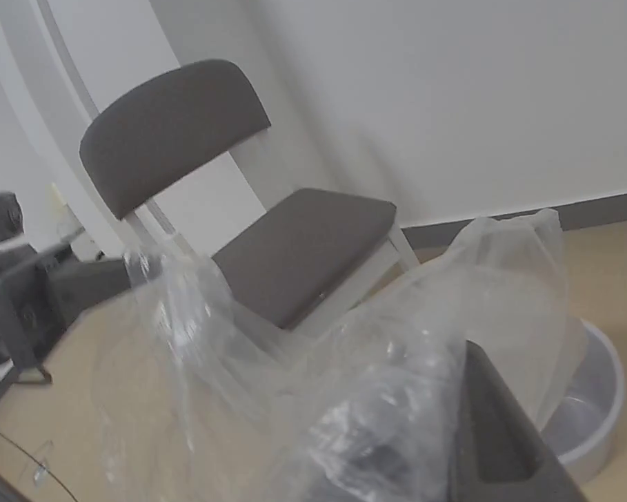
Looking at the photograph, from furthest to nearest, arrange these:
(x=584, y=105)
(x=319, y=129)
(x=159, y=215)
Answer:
(x=159, y=215), (x=319, y=129), (x=584, y=105)

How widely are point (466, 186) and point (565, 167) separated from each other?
273mm

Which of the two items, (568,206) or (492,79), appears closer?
(492,79)

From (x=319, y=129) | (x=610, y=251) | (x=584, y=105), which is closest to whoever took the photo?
(x=584, y=105)

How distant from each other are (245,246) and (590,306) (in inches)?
28.96

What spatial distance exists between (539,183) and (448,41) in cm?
43.0

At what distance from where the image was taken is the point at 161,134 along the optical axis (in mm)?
718

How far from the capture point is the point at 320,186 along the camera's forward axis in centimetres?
108.7

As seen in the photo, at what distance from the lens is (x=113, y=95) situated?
40.44 inches

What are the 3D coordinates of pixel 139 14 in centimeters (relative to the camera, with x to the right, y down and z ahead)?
(-45.6, -51.3, 73.6)

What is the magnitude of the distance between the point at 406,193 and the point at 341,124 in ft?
0.918

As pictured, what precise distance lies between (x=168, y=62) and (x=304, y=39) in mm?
349

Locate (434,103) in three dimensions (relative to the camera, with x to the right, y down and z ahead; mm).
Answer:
(282, -352, 773)

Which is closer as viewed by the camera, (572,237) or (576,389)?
(576,389)

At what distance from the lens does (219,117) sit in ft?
2.468

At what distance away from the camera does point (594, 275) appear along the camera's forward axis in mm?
670

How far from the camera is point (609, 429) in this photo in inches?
11.73

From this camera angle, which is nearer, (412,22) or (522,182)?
(412,22)

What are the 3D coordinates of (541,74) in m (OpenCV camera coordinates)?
(0.470, -0.362, 0.580)

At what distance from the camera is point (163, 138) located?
2.363 feet

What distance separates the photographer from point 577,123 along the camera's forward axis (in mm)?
604

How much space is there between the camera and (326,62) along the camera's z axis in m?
0.862

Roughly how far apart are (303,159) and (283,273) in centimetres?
55.9
